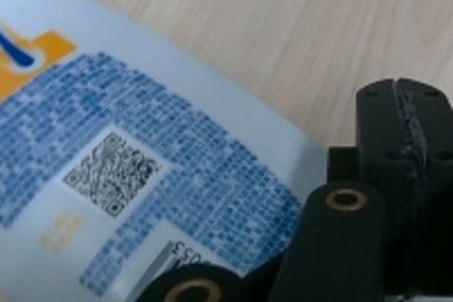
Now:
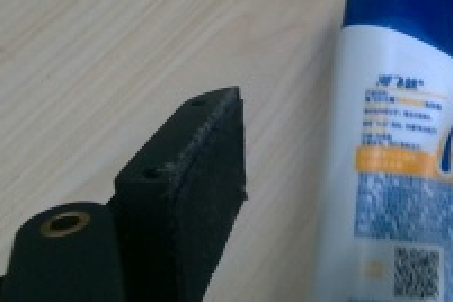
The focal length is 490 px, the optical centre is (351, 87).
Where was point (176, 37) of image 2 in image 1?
out of view
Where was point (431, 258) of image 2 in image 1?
moved
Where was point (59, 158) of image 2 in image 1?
out of view
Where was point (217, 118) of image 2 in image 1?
on the gripper
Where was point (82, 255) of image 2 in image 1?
on the gripper
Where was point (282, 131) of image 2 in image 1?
out of view
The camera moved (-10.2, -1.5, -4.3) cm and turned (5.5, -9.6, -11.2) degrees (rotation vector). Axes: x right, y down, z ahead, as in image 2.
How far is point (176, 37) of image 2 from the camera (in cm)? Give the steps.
Match in image 1: out of view, so can't triangulate
Depth by eye ≈ 19.4 cm
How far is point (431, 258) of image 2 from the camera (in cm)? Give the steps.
Match in image 1: it moved, so can't triangulate
Depth by eye ≈ 13.0 cm
